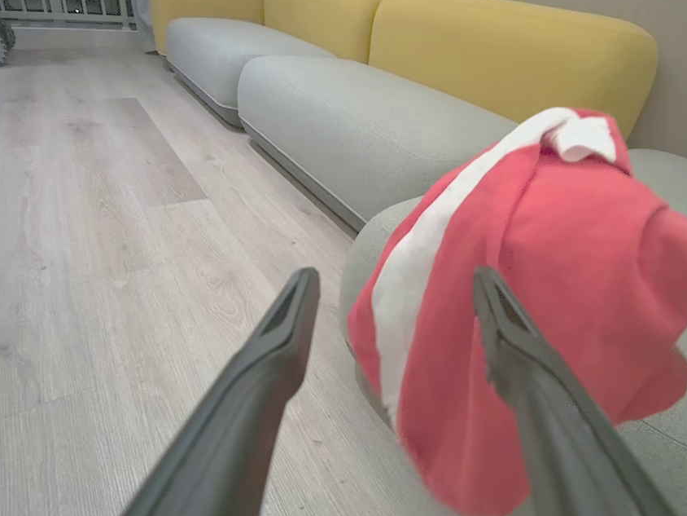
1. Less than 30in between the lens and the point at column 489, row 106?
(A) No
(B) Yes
A
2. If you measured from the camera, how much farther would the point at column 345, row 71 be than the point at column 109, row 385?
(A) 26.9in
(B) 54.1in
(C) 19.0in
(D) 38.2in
A
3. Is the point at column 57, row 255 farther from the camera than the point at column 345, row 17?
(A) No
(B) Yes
A
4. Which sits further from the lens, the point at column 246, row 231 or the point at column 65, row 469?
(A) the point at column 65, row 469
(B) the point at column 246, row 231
B
